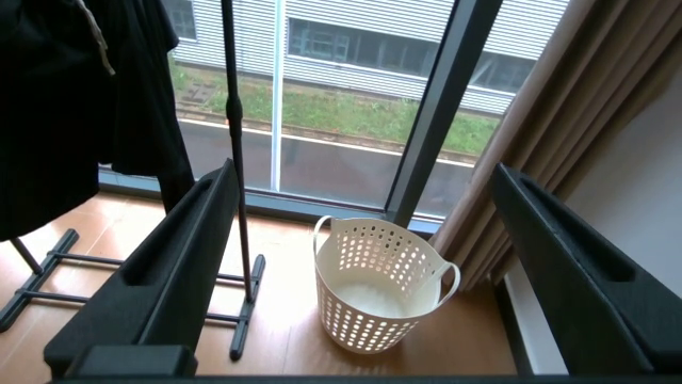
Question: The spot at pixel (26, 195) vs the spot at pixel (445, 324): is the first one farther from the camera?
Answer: nope

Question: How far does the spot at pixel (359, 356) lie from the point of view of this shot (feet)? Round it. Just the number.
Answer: 4

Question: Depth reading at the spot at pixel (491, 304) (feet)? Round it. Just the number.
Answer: 5

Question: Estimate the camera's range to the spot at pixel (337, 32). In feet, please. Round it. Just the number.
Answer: 4

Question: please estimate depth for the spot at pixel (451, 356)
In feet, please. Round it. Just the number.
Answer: 4

